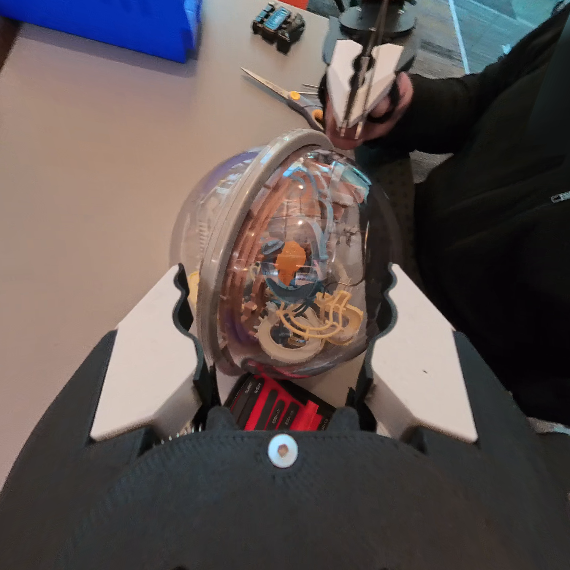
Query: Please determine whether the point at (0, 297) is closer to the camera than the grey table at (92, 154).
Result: Yes
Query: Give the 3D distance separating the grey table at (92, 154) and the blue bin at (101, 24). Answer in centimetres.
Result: 19.0 cm
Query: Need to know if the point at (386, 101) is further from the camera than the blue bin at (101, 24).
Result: No
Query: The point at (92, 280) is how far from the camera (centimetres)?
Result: 27.0 cm
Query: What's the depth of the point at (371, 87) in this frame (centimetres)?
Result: 20.6 cm
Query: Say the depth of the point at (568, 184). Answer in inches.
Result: 9.3 in
